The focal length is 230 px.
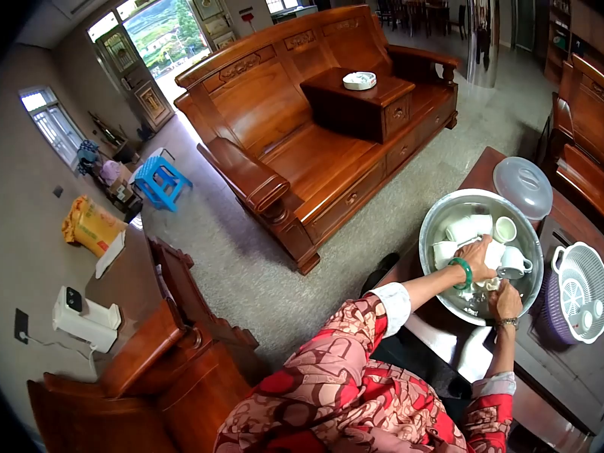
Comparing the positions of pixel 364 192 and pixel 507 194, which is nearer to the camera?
pixel 507 194

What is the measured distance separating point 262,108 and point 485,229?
117.6 centimetres

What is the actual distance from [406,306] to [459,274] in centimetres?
12.7

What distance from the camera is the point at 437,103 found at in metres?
1.155

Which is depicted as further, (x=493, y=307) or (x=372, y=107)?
(x=372, y=107)

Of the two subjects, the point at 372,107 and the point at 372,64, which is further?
the point at 372,64

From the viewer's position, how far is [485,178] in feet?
1.904

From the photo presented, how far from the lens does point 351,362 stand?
0.695 feet

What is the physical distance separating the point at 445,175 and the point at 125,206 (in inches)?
119.70

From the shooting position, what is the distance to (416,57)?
1.232 m

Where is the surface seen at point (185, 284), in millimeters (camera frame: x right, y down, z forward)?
(-606, 297, 1070)

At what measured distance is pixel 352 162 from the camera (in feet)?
3.526

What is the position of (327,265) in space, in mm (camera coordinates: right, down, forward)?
(132, 202, 1201)

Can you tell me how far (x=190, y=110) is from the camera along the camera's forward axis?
98.5 cm

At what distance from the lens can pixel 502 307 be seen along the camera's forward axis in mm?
301

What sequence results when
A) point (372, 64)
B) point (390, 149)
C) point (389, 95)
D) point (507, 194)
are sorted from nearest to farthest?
point (507, 194), point (389, 95), point (390, 149), point (372, 64)

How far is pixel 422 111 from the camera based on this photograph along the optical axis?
1119mm

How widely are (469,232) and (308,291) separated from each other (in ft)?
2.755

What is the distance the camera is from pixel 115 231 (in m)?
1.320

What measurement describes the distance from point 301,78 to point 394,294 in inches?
51.84

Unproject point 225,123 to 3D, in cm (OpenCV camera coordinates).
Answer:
(-41.2, -54.1, 109.8)

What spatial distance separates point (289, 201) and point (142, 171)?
58.36 inches

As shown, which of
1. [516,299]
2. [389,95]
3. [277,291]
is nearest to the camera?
[516,299]
